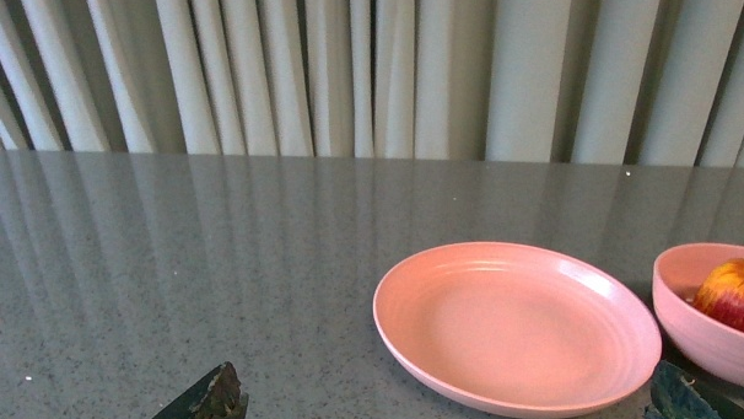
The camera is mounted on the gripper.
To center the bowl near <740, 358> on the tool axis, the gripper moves 193 mm right and 117 mm down.
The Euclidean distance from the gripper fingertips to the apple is 298 mm.
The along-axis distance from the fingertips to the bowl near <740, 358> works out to 139 mm.
